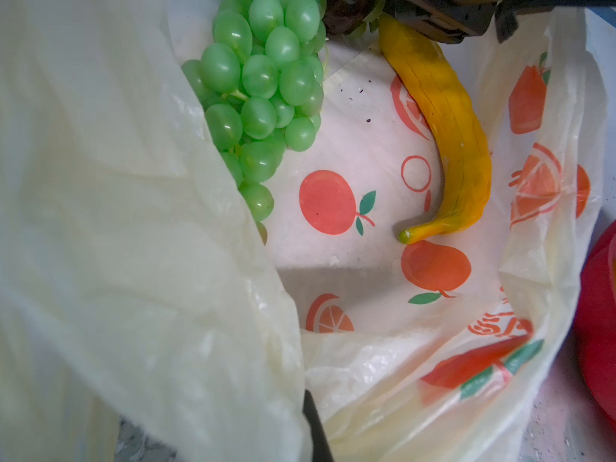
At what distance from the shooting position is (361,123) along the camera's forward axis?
19.4 cm

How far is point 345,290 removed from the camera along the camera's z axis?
160 mm

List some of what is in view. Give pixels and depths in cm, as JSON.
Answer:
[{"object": "yellow banana", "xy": [452, 132], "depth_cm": 19.0}]

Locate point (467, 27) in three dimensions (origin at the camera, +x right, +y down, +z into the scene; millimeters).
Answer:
(82, -98, 144)

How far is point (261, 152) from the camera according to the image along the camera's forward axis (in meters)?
0.128

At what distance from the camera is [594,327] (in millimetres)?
212

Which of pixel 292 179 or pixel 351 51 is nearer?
pixel 292 179

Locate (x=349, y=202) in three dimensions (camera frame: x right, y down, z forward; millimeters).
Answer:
(27, -17, 176)

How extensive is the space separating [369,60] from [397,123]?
0.049 meters

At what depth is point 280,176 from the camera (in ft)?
0.528

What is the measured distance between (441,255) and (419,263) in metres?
0.016

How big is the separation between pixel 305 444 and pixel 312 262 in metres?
0.098

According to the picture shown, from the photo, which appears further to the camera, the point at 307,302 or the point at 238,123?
the point at 307,302

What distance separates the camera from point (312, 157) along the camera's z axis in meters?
0.173

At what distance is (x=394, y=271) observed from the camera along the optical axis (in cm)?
17.4

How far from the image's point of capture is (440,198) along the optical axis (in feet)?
0.667

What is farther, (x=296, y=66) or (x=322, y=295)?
(x=322, y=295)

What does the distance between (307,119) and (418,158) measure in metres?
0.102
